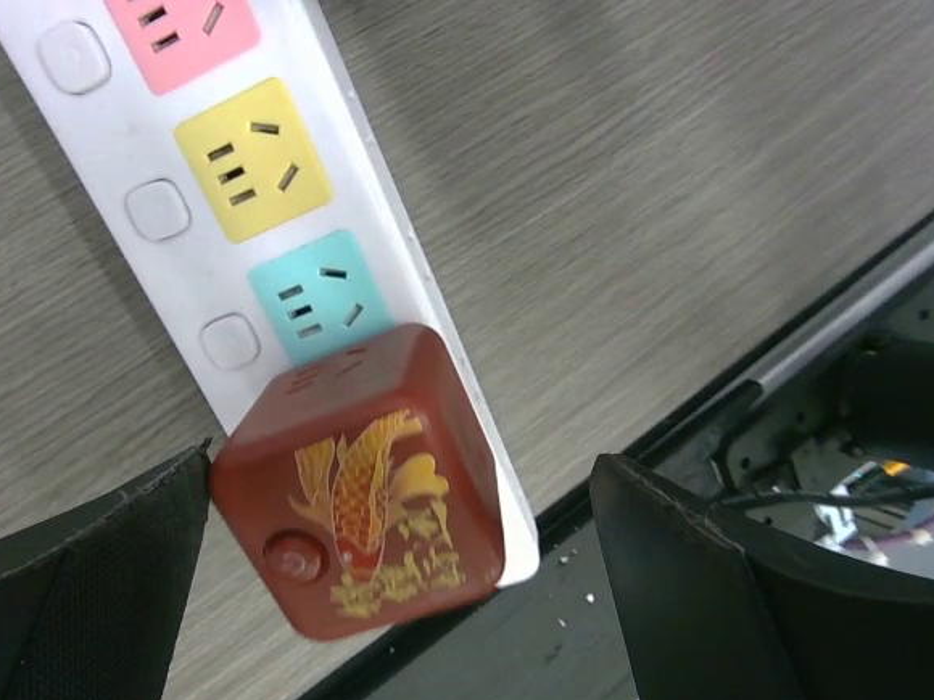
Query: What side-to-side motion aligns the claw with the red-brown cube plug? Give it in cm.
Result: 1.1 cm left
